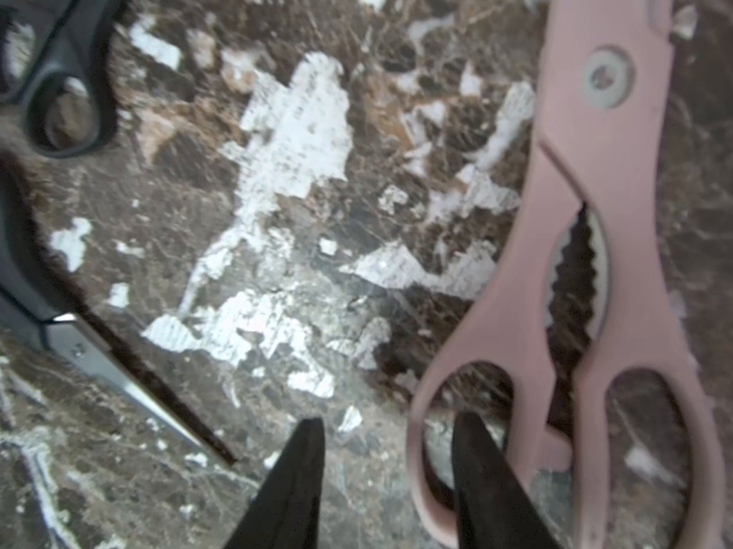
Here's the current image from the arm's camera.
**how far till the fingertips are even with the top black-handled scissors at (68,17)
I need it in centimetres. Roughly is fine. Answer in JSON.**
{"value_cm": 7}

**Does the top black-handled scissors at (68,17) lie left or right of the jaws? Answer in JSON.**
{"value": "left"}

**Which way, and how far, should the hand shift sideways to be centered on the small black-handled scissors at (16,295) in centimetres? Roughly is fine. Answer in JSON. Use signs: + is right.**
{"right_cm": -12}

**How far forward must the end effector still travel before its fingertips come level with the small black-handled scissors at (16,295) in centimetres? Roughly is fine. Answer in JSON.**
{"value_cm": 4}

**From the hand camera, give the top black-handled scissors at (68,17)'s vertical offset from the gripper centerline. I need it in centimetres. Roughly is fine. Answer in JSON. Use signs: + is up.**
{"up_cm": 8}

